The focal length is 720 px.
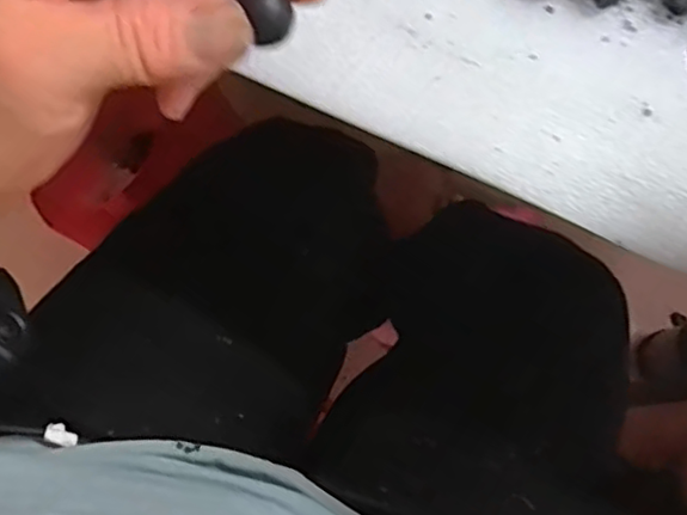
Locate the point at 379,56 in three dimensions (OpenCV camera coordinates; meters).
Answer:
(0.013, -0.075, 0.271)

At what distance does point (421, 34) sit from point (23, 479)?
224mm

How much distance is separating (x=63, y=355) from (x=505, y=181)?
30.4 centimetres

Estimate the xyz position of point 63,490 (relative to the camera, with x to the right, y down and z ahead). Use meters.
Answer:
(-0.105, 0.088, 0.267)

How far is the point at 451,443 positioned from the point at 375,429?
0.05 metres

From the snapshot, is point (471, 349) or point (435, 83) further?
point (471, 349)

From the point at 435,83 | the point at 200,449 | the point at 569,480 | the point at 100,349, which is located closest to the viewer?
the point at 435,83

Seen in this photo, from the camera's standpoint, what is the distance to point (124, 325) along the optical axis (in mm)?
460

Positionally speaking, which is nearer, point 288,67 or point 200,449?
point 288,67

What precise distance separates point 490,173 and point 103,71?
0.457ft

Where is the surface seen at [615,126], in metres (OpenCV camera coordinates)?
(0.099, -0.048, 0.262)

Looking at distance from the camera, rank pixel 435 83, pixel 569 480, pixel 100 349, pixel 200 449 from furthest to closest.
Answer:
1. pixel 100 349
2. pixel 569 480
3. pixel 200 449
4. pixel 435 83

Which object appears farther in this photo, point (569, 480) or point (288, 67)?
point (569, 480)

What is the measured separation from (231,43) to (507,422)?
317 millimetres

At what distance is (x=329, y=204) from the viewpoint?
497mm

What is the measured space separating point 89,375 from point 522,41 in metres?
0.32

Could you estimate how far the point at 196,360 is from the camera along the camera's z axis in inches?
18.59

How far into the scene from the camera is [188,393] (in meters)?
0.47

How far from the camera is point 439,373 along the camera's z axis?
1.541 feet

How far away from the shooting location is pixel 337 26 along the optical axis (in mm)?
273

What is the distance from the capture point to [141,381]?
45.8 centimetres

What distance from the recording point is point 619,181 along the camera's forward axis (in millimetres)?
260

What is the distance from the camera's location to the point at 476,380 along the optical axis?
45.9cm
